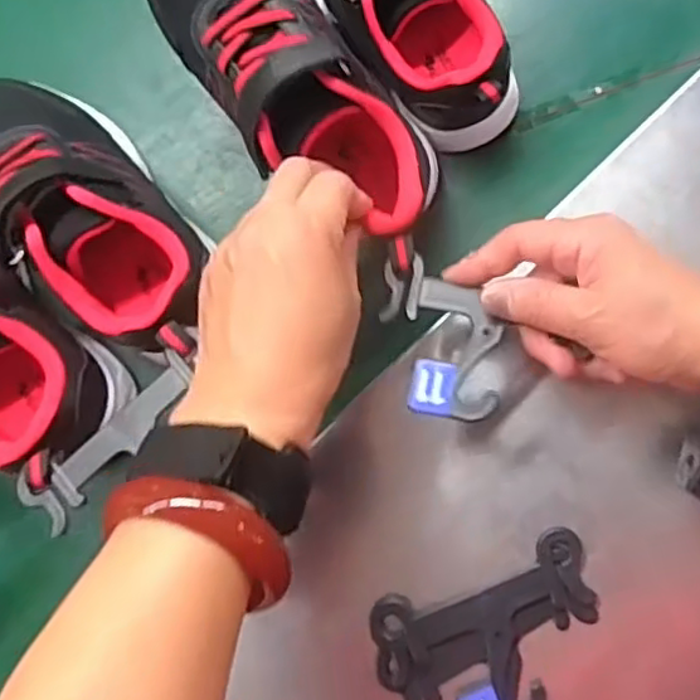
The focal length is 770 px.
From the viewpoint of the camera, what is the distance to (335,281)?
1.048 ft

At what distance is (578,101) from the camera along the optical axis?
414 millimetres

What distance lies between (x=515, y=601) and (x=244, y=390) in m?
0.169

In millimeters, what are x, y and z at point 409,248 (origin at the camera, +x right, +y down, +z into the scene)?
(30, -50, 364)

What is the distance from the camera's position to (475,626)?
37.5 cm

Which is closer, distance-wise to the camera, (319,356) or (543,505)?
(319,356)

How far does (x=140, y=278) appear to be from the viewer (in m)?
0.430

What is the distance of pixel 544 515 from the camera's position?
0.383 metres

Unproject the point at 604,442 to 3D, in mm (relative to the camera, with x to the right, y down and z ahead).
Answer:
(130, 45, 386)

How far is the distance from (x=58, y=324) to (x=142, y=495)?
15.3 centimetres

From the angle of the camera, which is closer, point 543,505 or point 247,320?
point 247,320

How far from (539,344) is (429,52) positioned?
183 millimetres

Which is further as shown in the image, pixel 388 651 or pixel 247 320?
pixel 388 651

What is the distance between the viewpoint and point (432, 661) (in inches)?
15.01

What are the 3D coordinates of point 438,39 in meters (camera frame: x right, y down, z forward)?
(0.051, -0.175, 0.406)

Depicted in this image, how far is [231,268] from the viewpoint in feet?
1.054

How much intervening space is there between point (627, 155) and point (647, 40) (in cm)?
8.0

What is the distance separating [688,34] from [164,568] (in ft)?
1.229

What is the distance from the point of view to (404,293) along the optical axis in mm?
366

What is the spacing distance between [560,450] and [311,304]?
0.155m

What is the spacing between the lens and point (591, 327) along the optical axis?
12.34 inches
